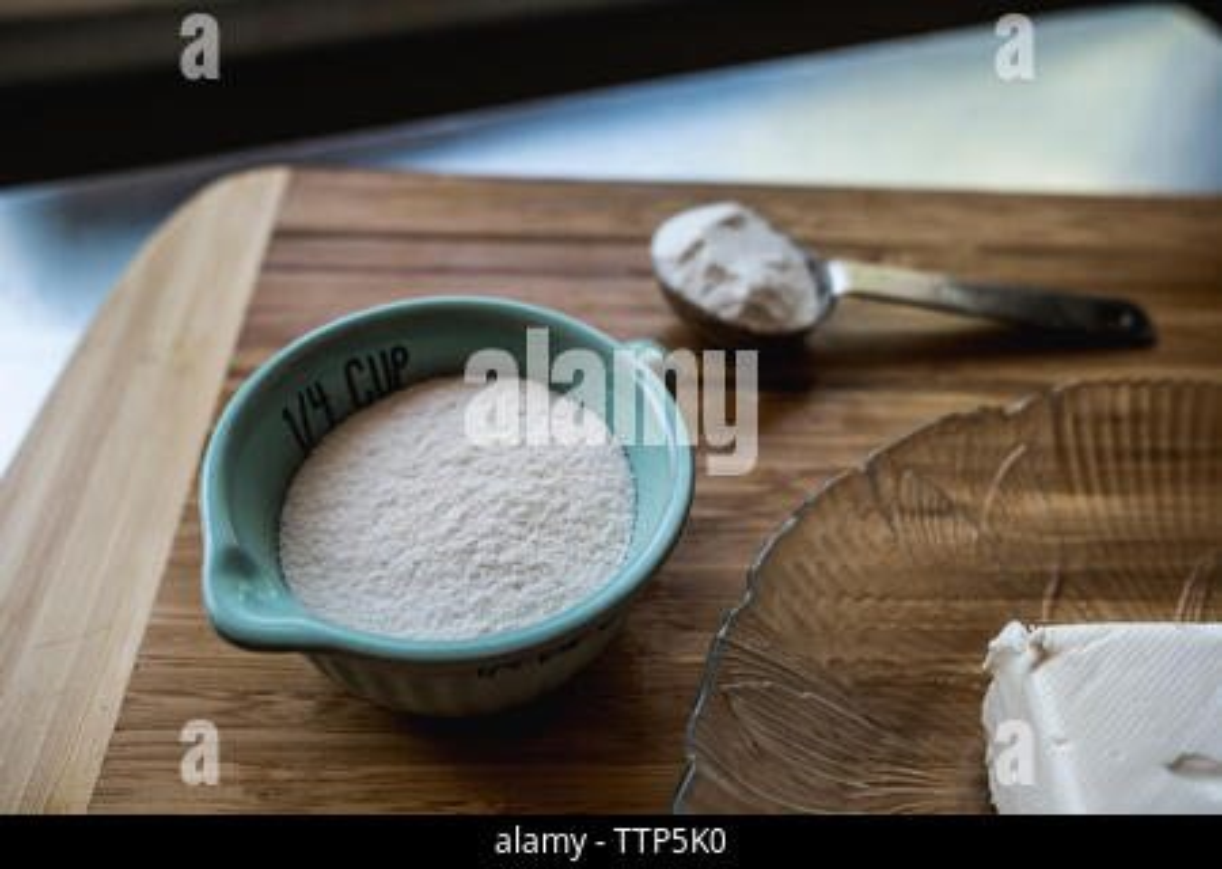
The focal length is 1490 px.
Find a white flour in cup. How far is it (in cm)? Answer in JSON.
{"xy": [454, 517], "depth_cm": 24.8}
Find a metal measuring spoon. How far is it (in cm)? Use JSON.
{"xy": [935, 294], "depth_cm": 32.5}
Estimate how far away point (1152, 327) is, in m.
0.334
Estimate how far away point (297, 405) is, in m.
0.257
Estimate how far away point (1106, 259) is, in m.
0.352
